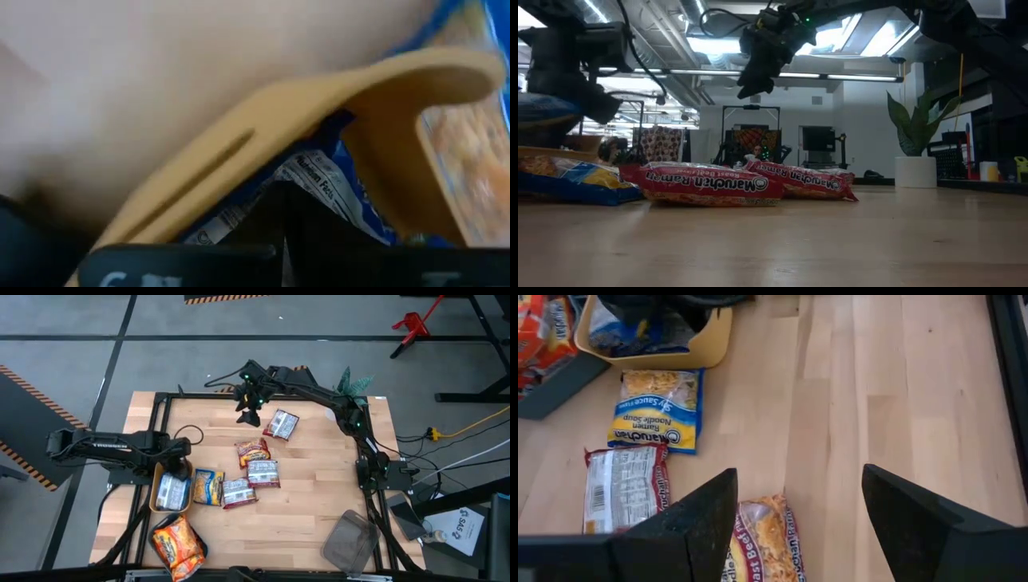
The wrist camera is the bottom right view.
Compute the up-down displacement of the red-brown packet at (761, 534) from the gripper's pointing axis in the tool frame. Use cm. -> Move 12.7 cm down.
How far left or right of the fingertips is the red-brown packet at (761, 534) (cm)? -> 2.2 cm left, roughly.
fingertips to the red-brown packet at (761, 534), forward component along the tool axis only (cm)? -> 11.5 cm in the pointing direction.
